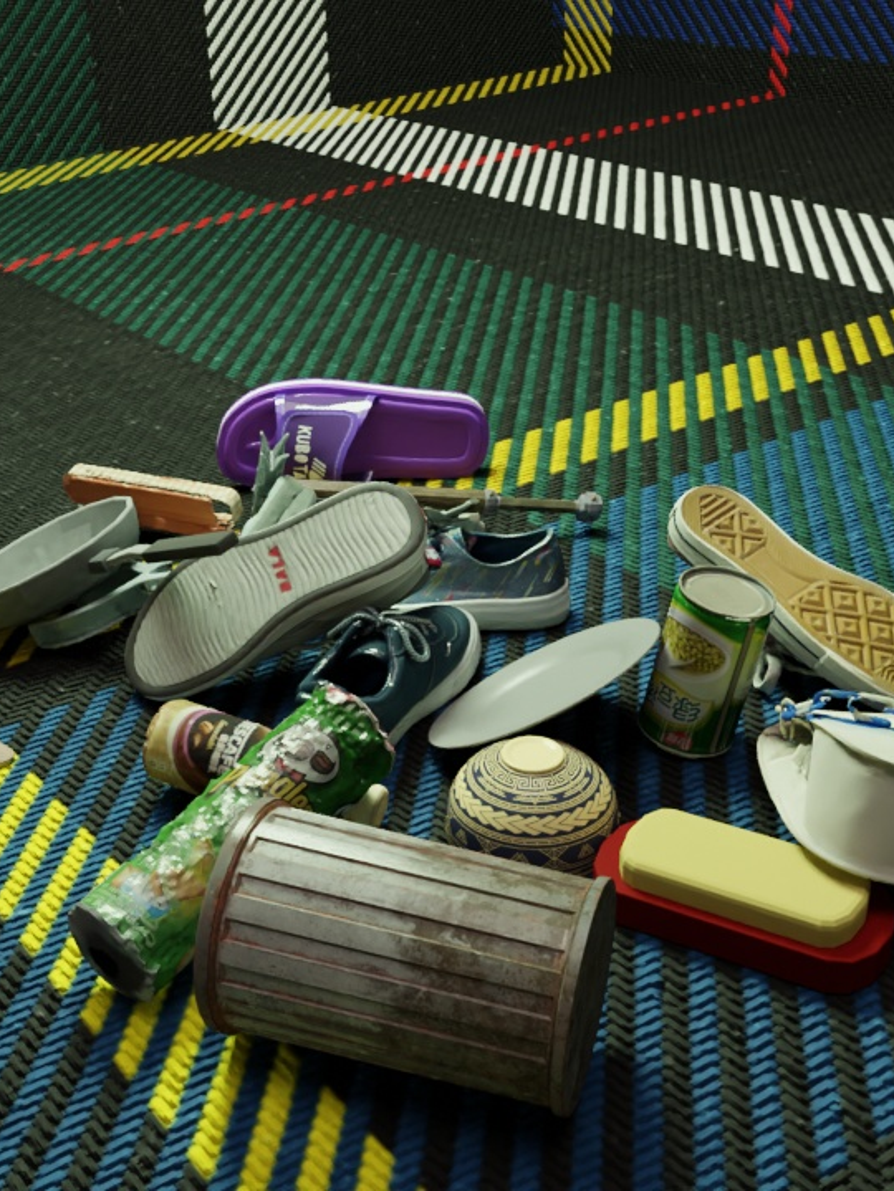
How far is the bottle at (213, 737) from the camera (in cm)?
102.3
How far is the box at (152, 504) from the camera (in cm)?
140.3
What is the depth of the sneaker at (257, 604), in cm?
117.1
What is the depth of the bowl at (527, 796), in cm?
97.9
